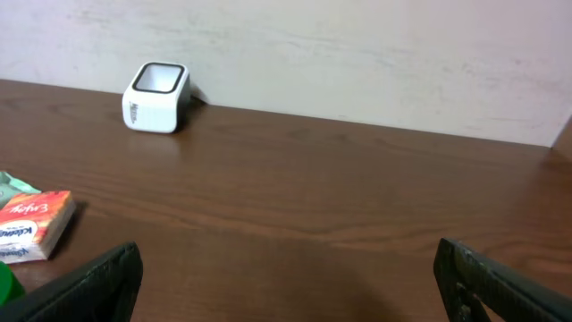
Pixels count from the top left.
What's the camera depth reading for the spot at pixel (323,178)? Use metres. 0.426
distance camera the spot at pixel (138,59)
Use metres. 0.576
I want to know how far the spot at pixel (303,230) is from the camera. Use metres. 0.334
